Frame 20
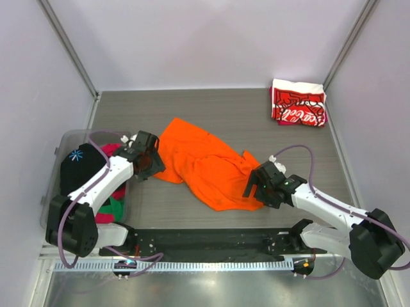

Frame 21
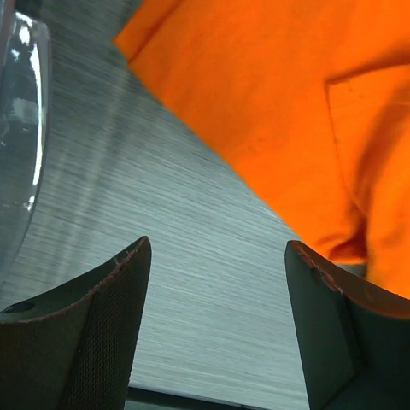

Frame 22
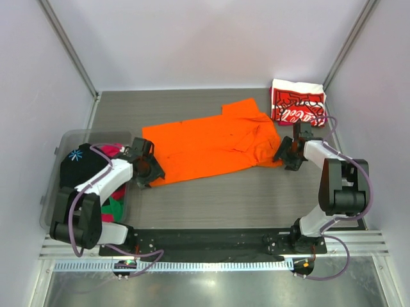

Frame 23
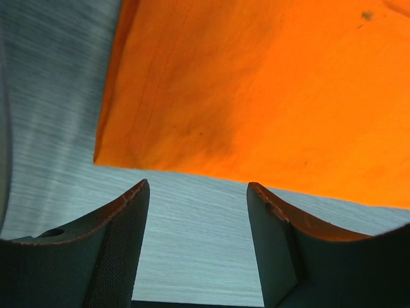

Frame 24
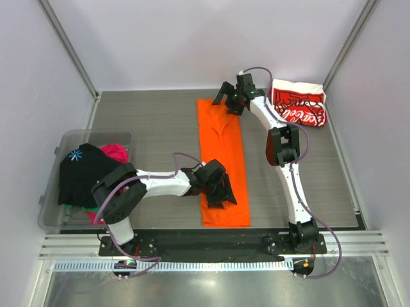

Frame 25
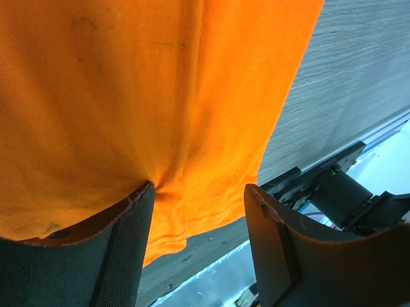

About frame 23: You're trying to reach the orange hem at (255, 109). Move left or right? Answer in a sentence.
The answer is right.
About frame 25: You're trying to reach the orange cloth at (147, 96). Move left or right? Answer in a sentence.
That's left.
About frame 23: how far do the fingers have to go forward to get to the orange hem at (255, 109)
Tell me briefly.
Estimated 1.5 in.
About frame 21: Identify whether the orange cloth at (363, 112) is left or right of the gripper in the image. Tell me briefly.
right
